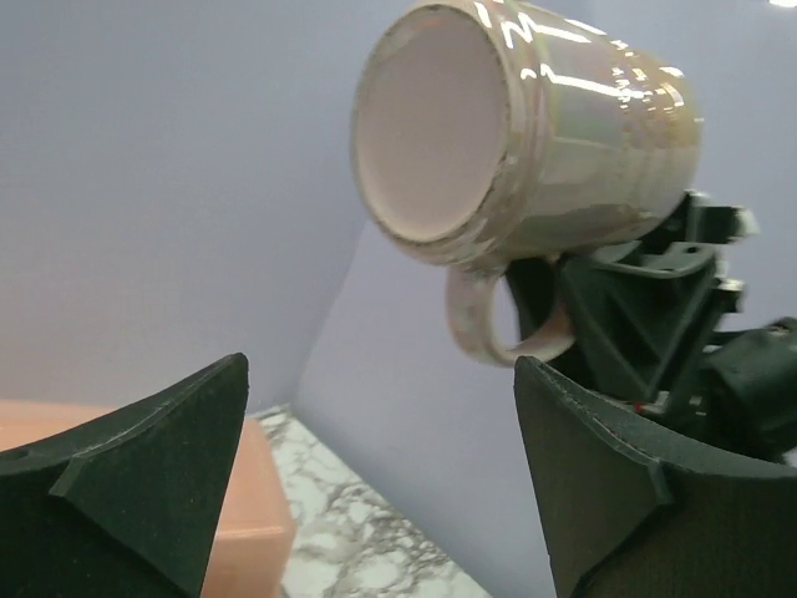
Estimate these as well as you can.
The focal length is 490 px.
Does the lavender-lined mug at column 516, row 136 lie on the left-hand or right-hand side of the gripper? right
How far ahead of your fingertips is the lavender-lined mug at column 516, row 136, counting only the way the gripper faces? roughly 0.047 metres
